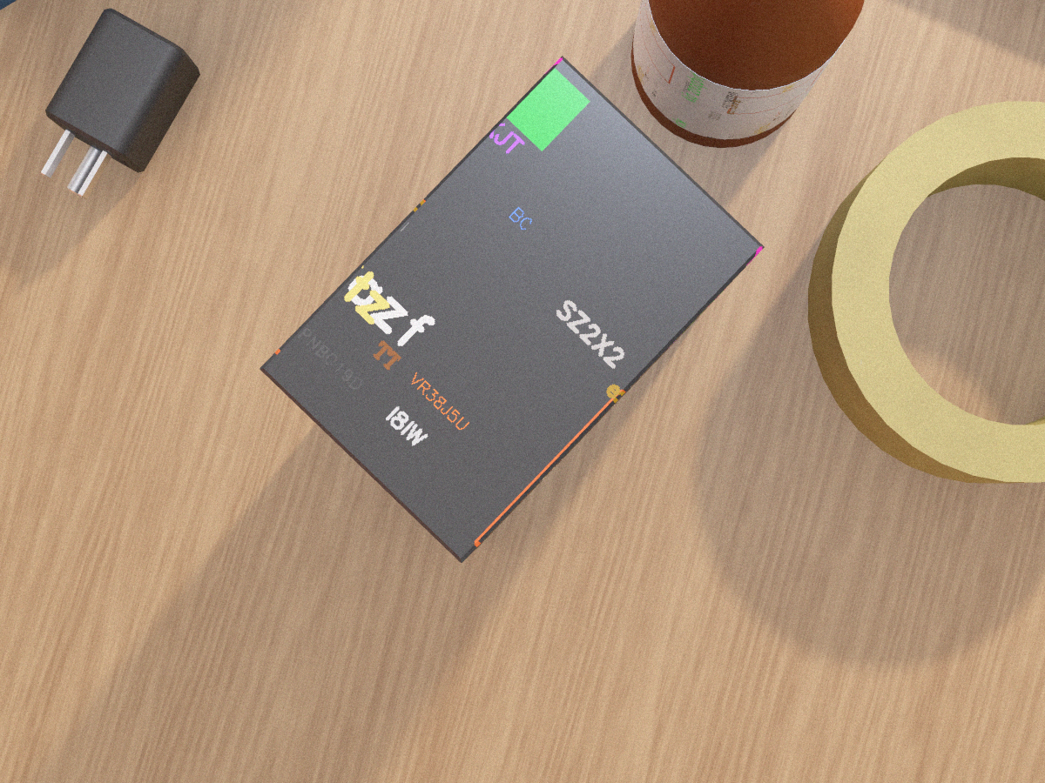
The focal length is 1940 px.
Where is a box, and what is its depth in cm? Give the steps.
Pixel: (512, 309)
Opposite edges: (360, 466), (664, 152)
Span in pixels = √((664 - 360)² + (466 - 152)²) = 437 px
True span ≈ 9.8 cm
Depth = focal length · true span / span in pixels = 1940 · 9.8 / 437 = 43.5 cm
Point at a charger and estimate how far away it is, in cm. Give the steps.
Pixel: (118, 98)
Opposite edges: (62, 82), (161, 140)
Span in pixels = √((161 - 62)² + (140 - 82)²) = 115 px
True span ≈ 3.6 cm
Depth = focal length · true span / span in pixels = 1940 · 3.6 / 115 = 60.7 cm
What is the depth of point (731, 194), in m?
0.596
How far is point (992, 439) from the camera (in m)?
0.543
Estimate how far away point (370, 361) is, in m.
0.432
